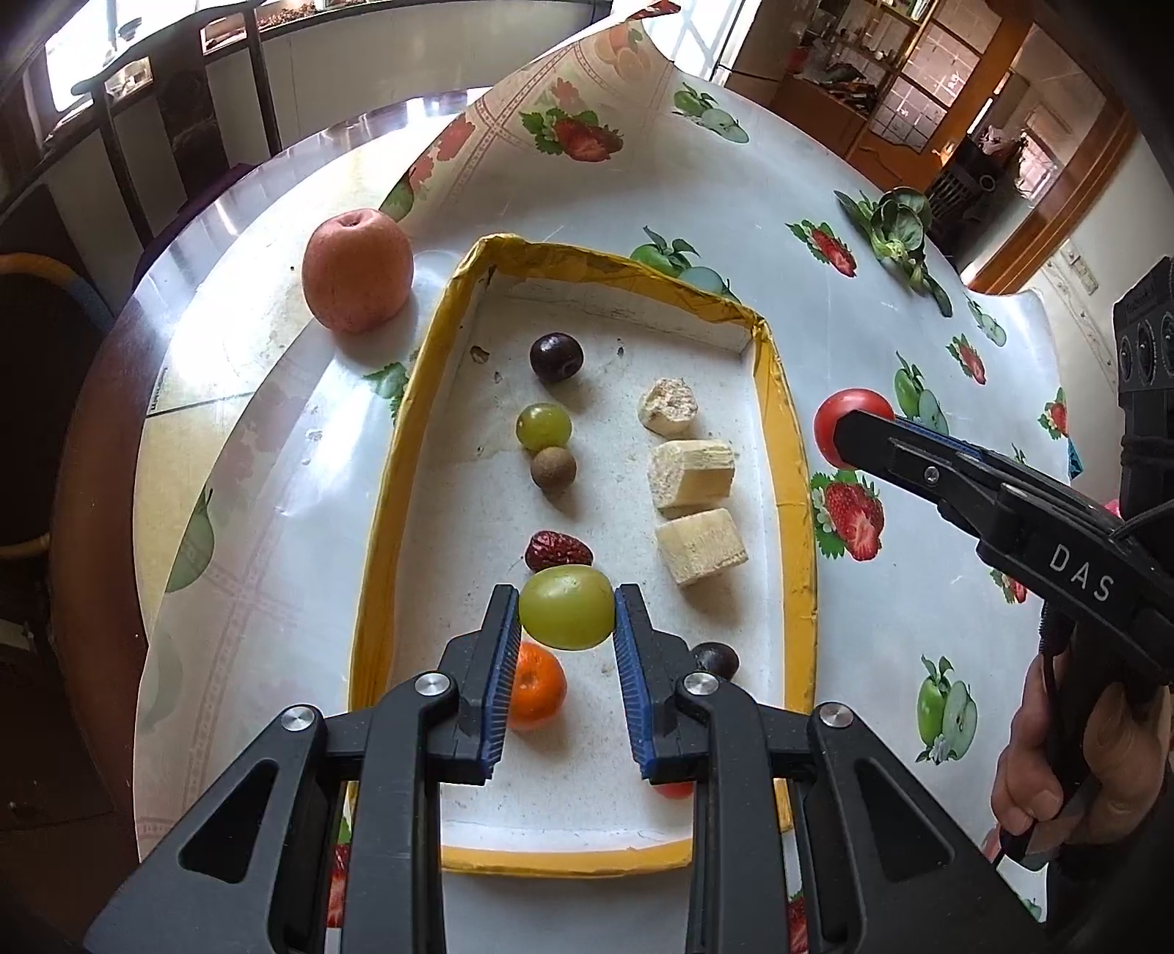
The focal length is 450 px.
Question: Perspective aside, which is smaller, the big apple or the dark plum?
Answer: the dark plum

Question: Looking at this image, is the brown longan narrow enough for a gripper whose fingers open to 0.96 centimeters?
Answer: nope

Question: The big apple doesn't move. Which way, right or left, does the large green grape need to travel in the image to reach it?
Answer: left

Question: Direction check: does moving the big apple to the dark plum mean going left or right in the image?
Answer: right

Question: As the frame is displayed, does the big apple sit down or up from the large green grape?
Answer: up

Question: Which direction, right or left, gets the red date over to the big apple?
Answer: left

